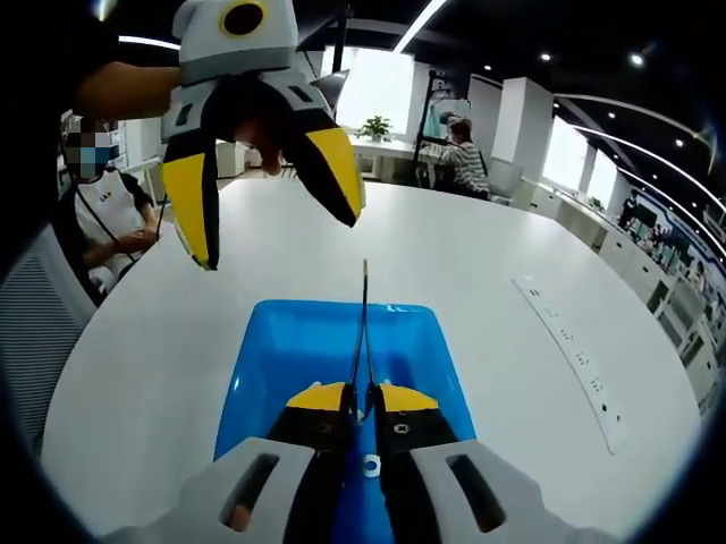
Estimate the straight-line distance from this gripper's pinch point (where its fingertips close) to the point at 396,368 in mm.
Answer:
56

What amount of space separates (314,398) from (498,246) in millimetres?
433

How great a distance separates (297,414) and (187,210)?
8.3 centimetres

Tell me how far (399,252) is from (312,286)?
0.463 feet

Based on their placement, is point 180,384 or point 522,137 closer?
point 180,384

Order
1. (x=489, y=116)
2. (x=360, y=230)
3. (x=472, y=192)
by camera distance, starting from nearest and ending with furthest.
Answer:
(x=360, y=230)
(x=472, y=192)
(x=489, y=116)

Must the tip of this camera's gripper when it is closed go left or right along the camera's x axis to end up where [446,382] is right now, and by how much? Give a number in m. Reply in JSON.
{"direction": "right", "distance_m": 0.043}

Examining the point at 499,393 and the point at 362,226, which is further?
the point at 362,226

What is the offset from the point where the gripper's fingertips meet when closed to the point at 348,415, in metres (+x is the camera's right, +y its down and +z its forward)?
(-0.010, -0.008, -0.044)

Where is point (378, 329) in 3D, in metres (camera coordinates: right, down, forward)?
(0.010, 0.038, 0.170)

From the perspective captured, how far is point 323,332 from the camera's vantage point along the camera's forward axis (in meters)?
0.166

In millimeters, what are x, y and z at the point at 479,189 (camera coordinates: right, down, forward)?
(1006, -763, 1828)

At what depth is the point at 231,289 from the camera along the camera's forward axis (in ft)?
0.760

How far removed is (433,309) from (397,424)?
0.183m

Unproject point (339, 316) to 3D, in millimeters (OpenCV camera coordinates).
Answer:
(-17, 27, 161)

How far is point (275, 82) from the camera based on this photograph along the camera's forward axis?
0.331 ft

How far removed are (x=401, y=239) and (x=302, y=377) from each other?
0.876ft

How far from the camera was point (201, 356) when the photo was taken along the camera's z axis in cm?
15.9

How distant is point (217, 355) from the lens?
164 millimetres

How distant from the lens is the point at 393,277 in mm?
283

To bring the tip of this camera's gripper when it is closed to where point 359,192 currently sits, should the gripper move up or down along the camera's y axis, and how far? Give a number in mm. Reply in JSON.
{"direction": "up", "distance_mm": 97}

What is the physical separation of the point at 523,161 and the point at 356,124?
9.396 feet

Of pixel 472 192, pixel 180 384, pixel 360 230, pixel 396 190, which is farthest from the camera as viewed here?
pixel 472 192

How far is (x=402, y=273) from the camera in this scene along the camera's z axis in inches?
11.49

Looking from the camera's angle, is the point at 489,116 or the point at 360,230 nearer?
the point at 360,230

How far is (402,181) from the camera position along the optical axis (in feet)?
8.514

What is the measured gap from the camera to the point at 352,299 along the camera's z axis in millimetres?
243
